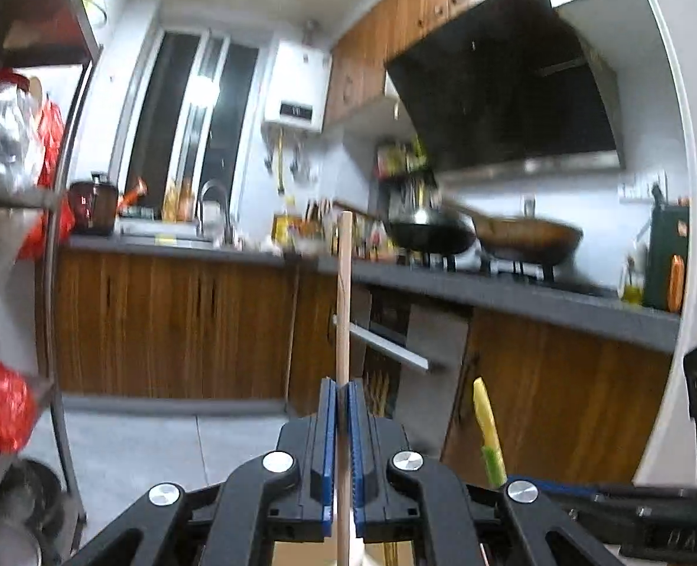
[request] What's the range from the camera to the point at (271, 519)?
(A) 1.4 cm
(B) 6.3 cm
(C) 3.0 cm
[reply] (B) 6.3 cm
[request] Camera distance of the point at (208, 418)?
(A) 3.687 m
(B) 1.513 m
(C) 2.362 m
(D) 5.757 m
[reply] (B) 1.513 m
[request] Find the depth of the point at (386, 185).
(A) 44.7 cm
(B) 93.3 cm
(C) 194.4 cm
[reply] (C) 194.4 cm
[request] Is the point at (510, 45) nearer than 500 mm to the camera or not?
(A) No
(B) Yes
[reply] (A) No
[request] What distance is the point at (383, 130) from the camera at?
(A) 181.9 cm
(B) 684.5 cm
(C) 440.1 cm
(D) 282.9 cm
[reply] (A) 181.9 cm
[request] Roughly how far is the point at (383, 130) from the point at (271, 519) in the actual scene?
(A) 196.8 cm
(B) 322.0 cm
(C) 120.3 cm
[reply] (A) 196.8 cm
